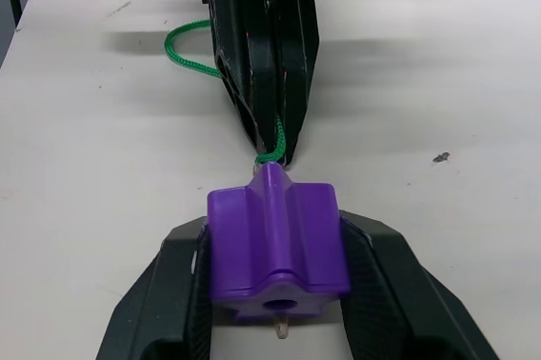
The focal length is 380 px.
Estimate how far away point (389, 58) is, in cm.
15.2
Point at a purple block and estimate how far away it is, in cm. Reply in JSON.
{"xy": [278, 240], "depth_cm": 7.5}
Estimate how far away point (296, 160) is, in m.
0.120
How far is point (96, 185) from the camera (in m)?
0.112
